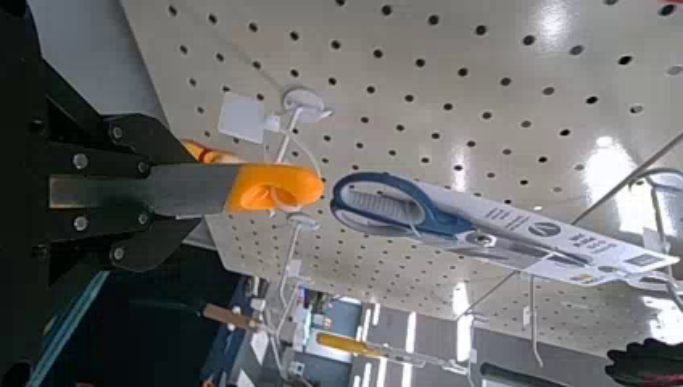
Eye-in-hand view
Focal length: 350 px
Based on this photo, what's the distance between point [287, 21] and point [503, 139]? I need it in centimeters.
17.9 cm
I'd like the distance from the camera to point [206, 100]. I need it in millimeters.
298 mm
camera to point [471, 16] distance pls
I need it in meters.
0.203 m
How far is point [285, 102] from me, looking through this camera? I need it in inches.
11.0 in
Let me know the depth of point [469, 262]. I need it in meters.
0.421 m
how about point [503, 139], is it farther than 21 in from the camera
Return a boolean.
false
